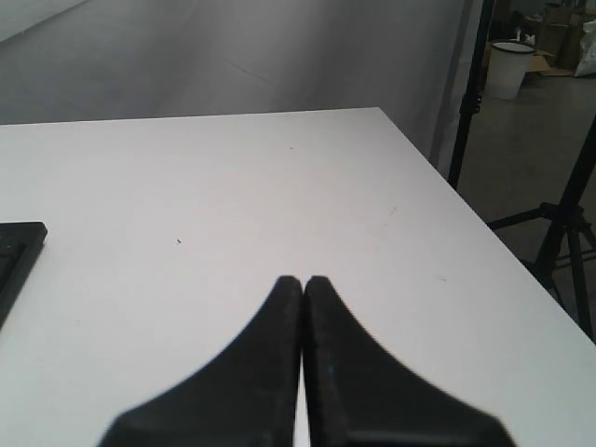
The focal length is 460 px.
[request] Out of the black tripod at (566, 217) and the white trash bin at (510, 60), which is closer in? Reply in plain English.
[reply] That would be the black tripod.
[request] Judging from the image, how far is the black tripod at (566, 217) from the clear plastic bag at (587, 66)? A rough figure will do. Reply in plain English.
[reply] Best guess: 128 in.
